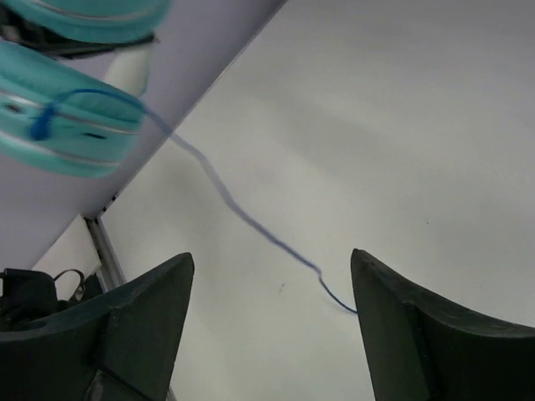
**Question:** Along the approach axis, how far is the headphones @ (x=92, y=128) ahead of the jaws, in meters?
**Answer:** 0.07 m

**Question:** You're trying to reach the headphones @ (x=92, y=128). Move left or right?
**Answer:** left

